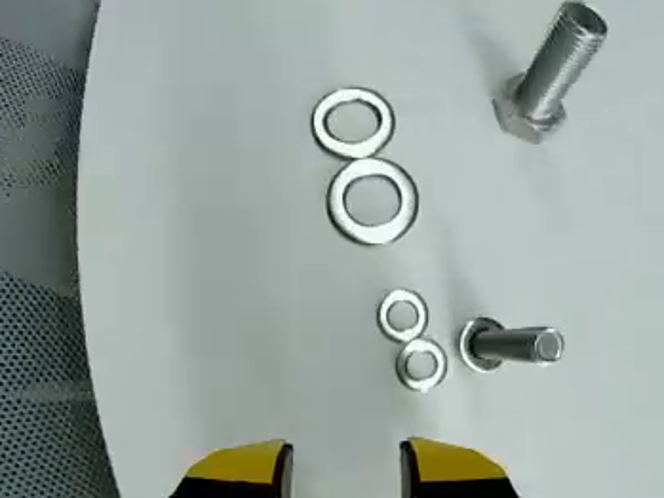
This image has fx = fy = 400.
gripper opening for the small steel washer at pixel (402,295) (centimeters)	1.9
